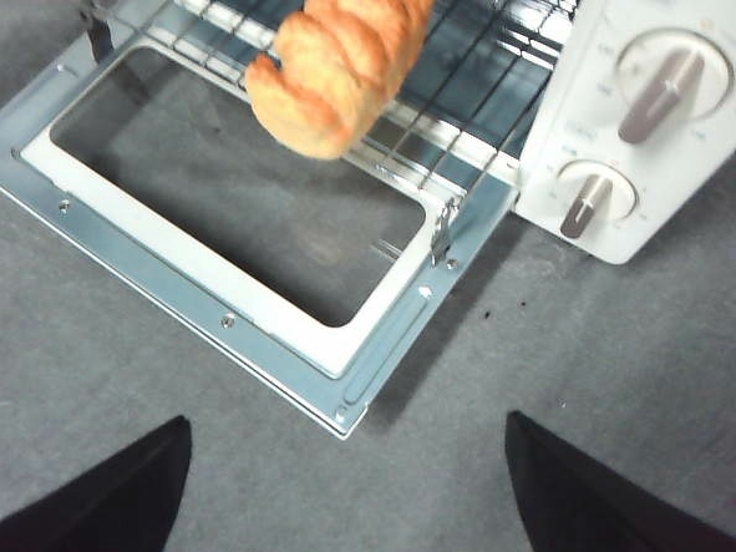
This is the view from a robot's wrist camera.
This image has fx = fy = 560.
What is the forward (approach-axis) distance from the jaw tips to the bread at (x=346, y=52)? Close to 163 millimetres.
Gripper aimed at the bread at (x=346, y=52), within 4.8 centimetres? no
